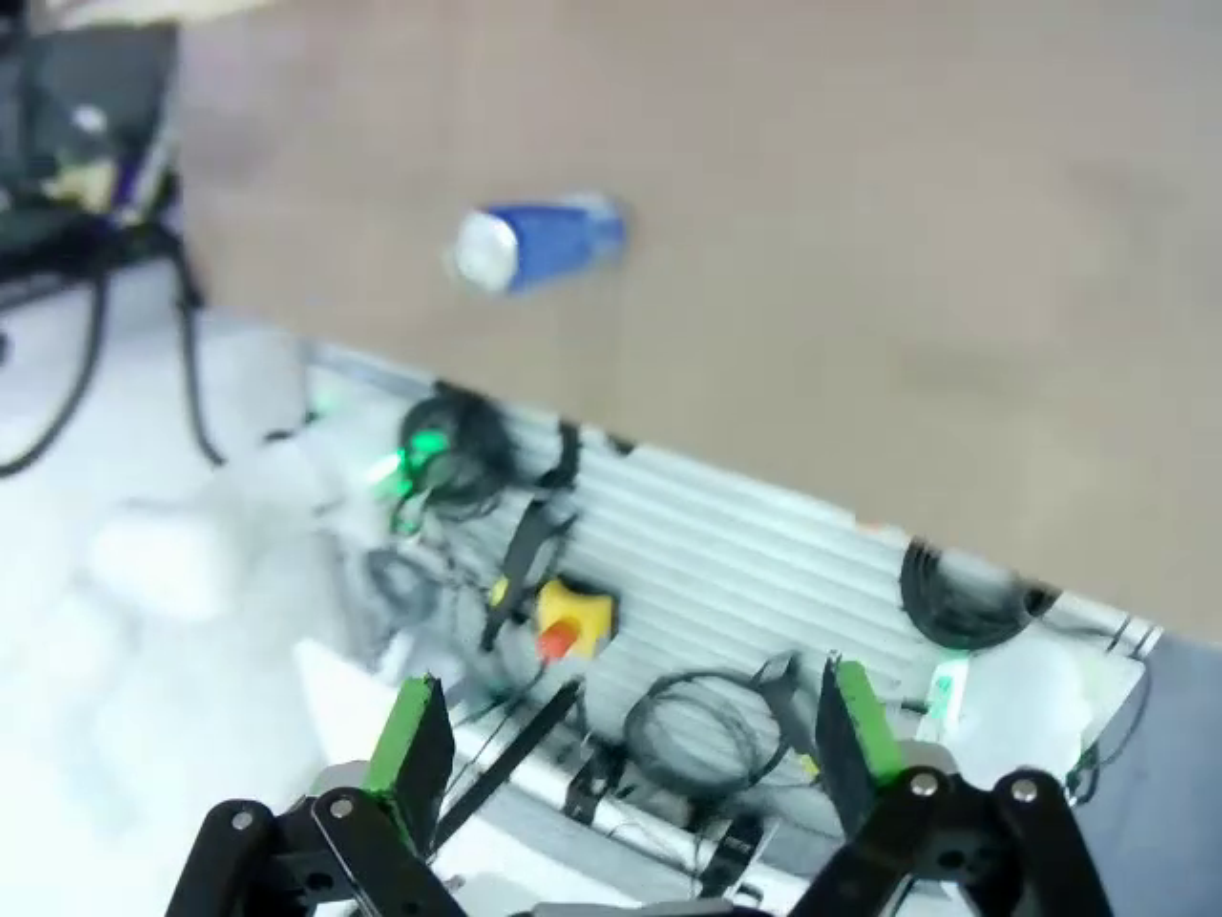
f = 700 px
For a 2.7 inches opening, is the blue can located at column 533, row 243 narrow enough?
yes
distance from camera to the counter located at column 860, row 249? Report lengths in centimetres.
39.6 centimetres
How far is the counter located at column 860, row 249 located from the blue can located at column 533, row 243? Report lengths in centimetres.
19.8 centimetres
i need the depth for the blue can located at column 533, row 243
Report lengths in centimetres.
36.4 centimetres
